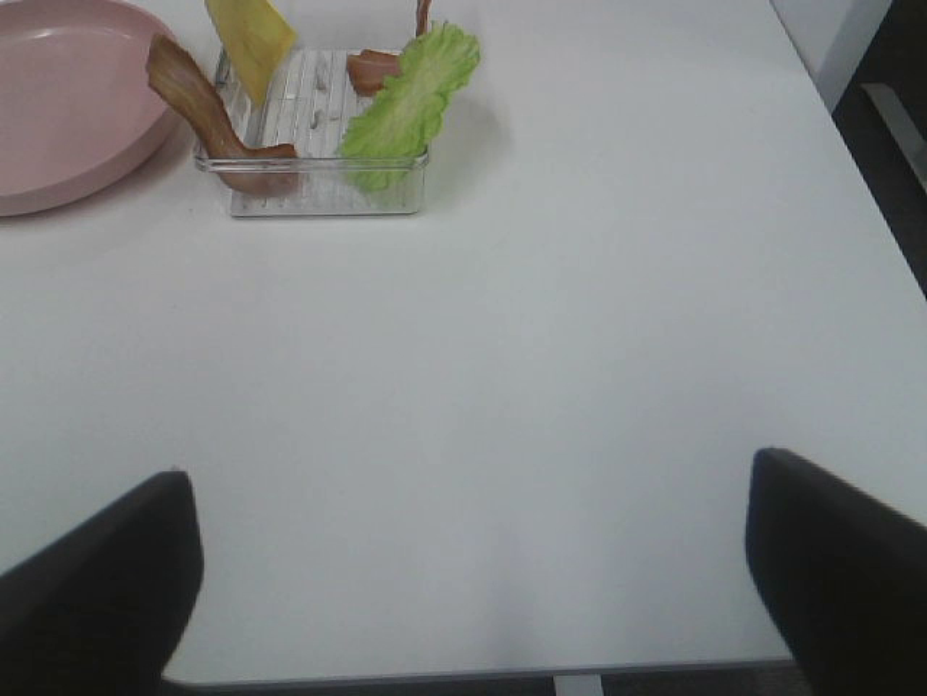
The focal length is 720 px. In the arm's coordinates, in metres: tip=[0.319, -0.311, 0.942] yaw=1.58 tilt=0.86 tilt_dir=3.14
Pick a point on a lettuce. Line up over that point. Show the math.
Lettuce: at (412, 94)
Spot straight below the gripper: (442, 637)
Error right in the image ≈ -0.020 m
Error up in the image ≈ 0.300 m
Image right, in the arm's axes = (cos(yaw), sin(yaw)) = (cos(1.58), sin(1.58)) = (-0.009, 1.000)
Image up, in the arm's axes = (-sin(yaw), cos(yaw)) = (-1.000, -0.009)
Move = error right × image right + error up × image up = -0.020 × (-0.009, 1.000) + 0.300 × (-1.000, -0.009) = (-0.300, -0.023) m
New position = tip + move = (0.319, -0.311) + (-0.300, -0.023) = (0.019, -0.334) m
Length of the move = √((-0.300)² + (-0.023)²) = 0.301 m
Lined up already (within 0.02 m)? 0.301 ≥ 0.02, so no
